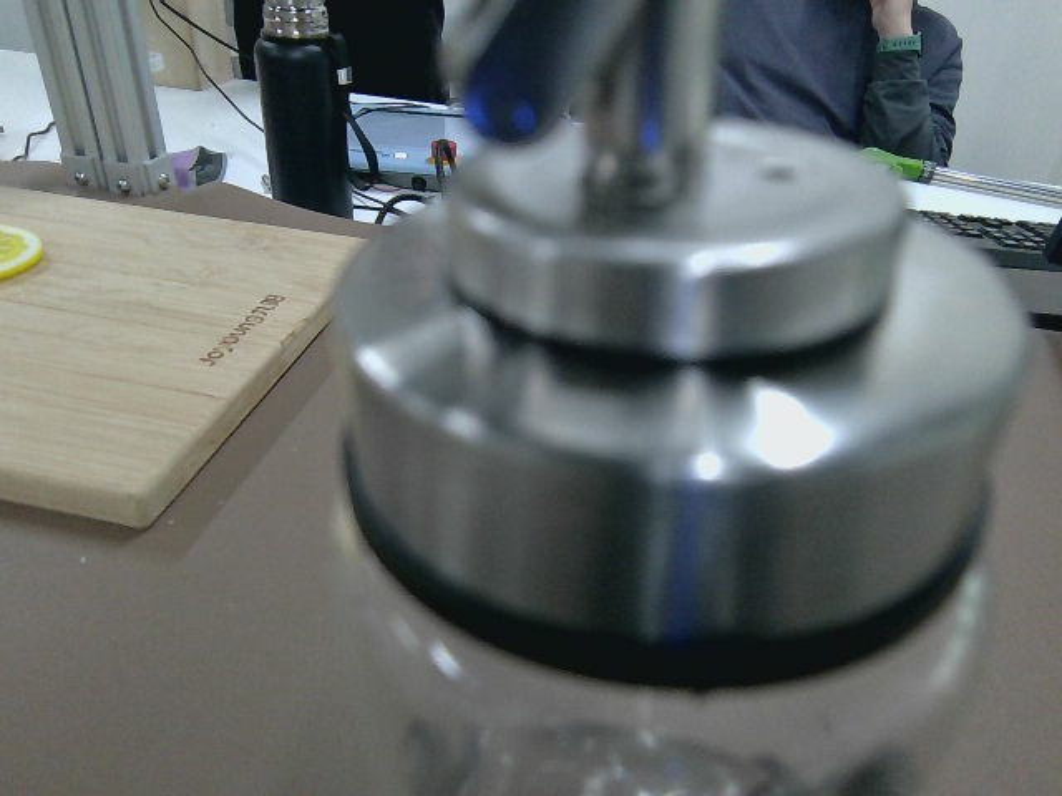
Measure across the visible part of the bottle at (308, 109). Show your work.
True span ~ 6.6 cm
Edge pixels: (263, 111), (343, 108)
Span in the image = sqrt((343 - 263)**2 + (111 - 108)**2) = 80 px
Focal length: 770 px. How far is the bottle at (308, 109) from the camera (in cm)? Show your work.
Distance from the camera = focal length * true span / span in the image = 770 * 6.6 / 80 = 63.5 cm
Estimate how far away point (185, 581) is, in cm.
26.7
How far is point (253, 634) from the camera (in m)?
0.25
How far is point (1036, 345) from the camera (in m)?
0.45
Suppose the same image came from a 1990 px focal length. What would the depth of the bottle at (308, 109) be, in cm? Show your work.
Distance from the camera = focal length * true span / span in the image = 1990 * 6.6 / 80 = 164.2 cm
